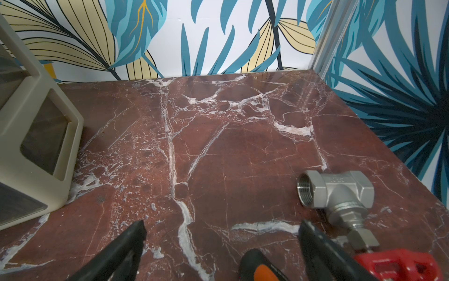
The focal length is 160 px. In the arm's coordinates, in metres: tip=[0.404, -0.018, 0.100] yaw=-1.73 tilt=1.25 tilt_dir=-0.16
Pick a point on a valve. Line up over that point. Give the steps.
Valve: at (335, 192)
Where the gripper would land: (221, 259)
Gap right in the image ≈ 0.117 m
Gap up in the image ≈ 0.047 m
Image right, in the arm's axes = (cos(yaw), sin(yaw)) = (cos(-1.73), sin(-1.73)) = (-0.159, -0.987)
Image up, in the arm's axes = (-sin(yaw), cos(yaw)) = (0.987, -0.159)
Move = gap right × image right + gap up × image up = 0.117 × (-0.159, -0.987) + 0.047 × (0.987, -0.159) = (0.028, -0.123) m
New position = tip + move = (0.404, -0.018) + (0.028, -0.123) = (0.432, -0.141) m
Distance to move = √(0.028² + (-0.123)²) = 0.126 m
Already lined up (within 0.02 m)? 0.126 ≥ 0.02, so no
